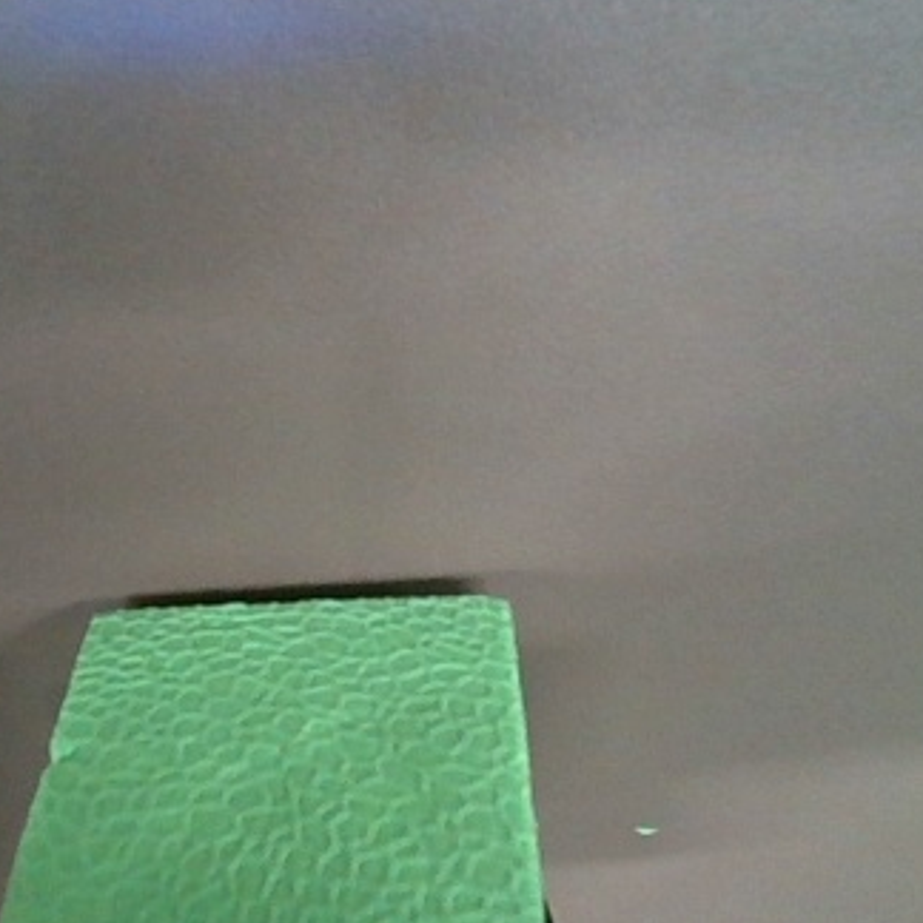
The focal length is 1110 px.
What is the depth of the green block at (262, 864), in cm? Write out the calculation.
True span: about 5.6 cm
Opposite edges: (15, 874), (536, 855)
Span in the image = sqrt((536 - 15)^2 + (874 - 855)^2) = 521 px
Depth = focal length * true span / span in the image = 1110 * 5.6 / 521 = 11.9 cm
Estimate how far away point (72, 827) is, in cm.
12.1
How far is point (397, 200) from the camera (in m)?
0.132
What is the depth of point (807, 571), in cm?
16.7
